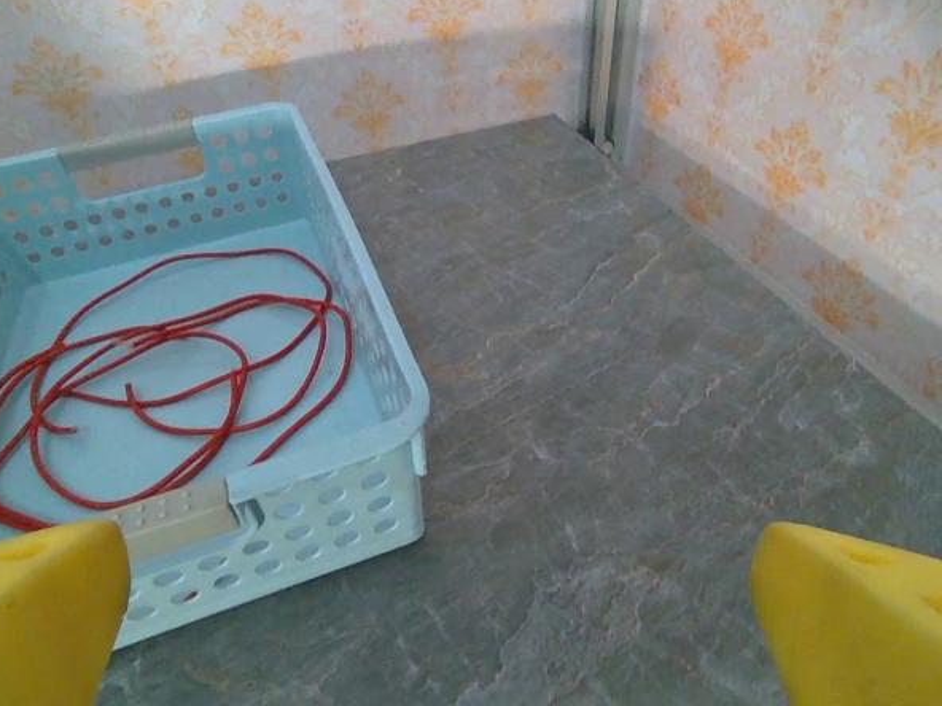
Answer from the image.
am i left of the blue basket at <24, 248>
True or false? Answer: false
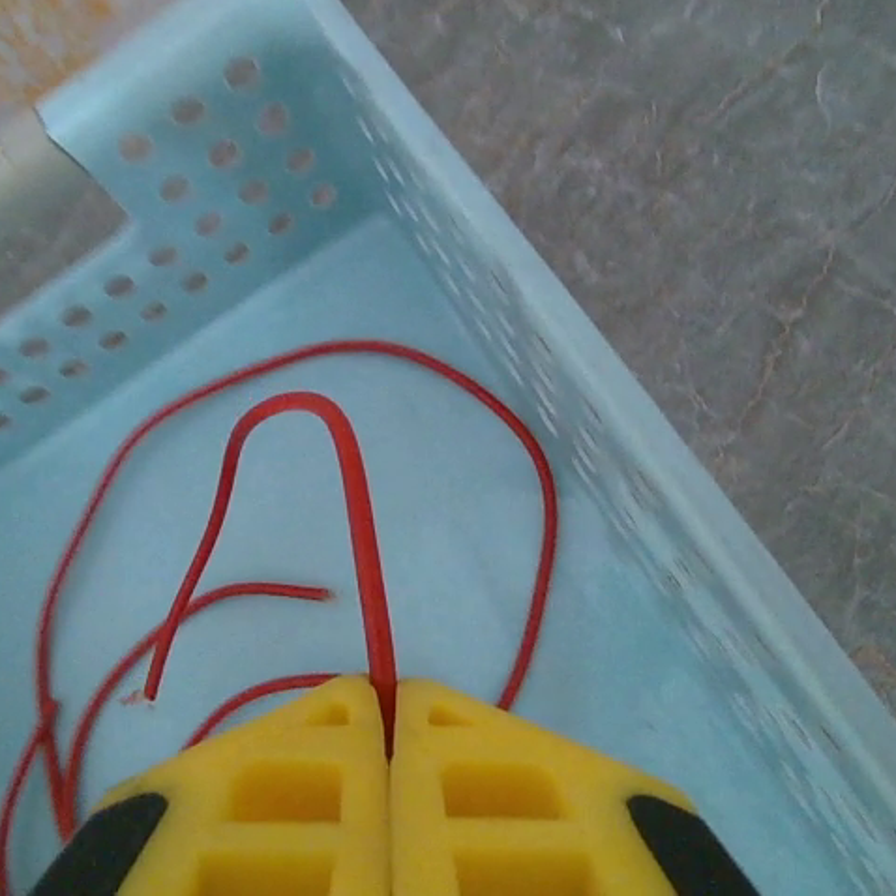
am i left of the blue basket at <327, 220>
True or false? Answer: false
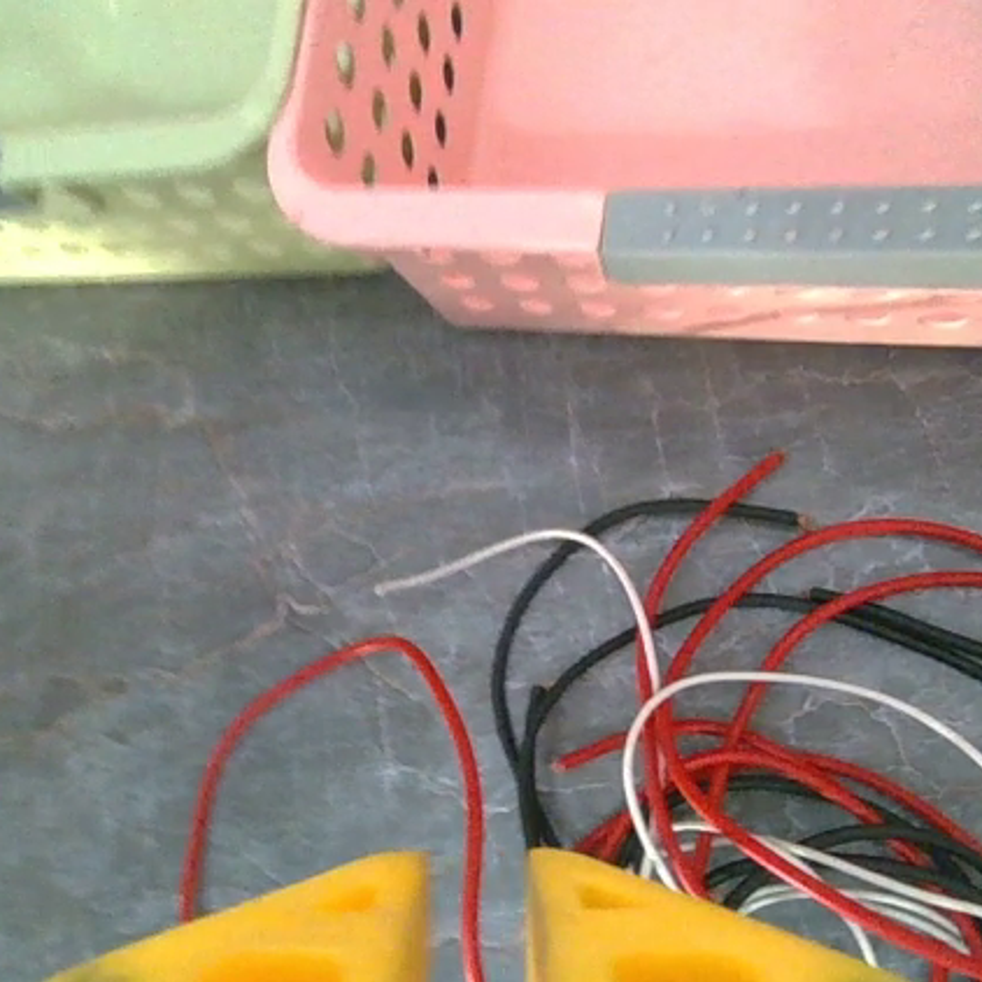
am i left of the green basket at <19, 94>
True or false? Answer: false
